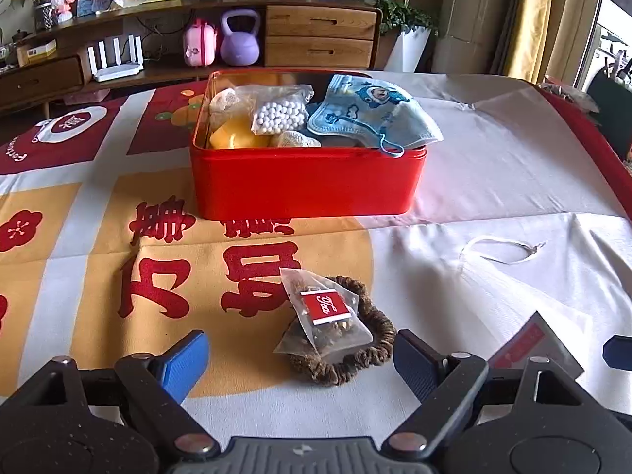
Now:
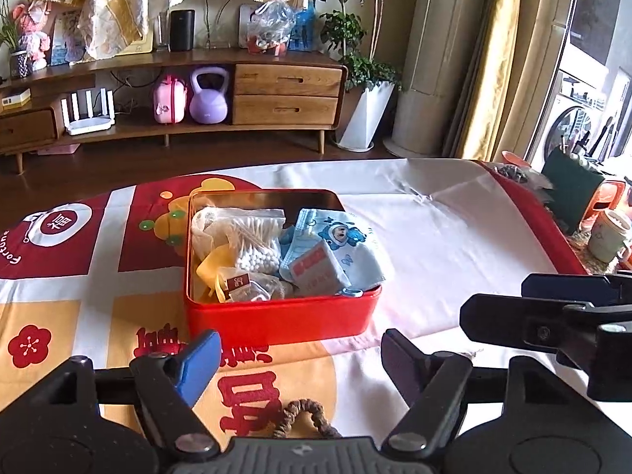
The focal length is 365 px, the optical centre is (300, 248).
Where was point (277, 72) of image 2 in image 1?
[309, 13]
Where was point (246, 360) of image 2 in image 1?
[261, 232]
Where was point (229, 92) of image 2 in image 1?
[260, 33]
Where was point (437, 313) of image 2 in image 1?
[487, 202]
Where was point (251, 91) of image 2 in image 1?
[284, 32]
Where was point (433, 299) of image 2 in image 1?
[482, 190]
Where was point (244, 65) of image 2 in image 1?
[275, 6]
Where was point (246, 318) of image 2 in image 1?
[262, 171]
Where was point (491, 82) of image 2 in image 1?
[530, 30]
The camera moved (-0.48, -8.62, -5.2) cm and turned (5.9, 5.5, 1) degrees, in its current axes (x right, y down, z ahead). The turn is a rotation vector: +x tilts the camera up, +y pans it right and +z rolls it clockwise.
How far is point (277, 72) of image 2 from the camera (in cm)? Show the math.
Match in image 1: (309, 13)
Lens distortion: too large to triangulate
Depth ≈ 144.6 cm
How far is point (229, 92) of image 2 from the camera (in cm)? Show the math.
Match in image 1: (260, 33)
Lens distortion: too large to triangulate
Depth ≈ 148.9 cm
